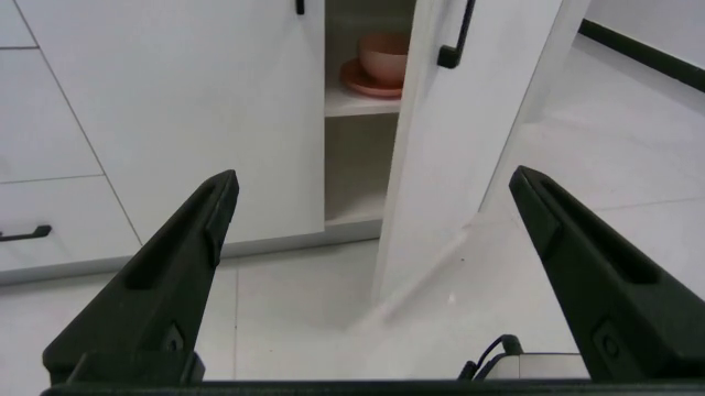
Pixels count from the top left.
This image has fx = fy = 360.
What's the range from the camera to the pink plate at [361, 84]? ~68.8cm.
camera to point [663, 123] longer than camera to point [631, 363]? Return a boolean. True
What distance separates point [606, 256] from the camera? ~8.8cm.
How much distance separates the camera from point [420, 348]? ~73.9cm.
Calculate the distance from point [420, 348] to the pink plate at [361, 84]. ~54.2cm.
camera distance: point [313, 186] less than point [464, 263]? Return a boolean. True
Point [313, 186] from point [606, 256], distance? ~64.2cm.
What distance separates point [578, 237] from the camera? ~9.3cm.
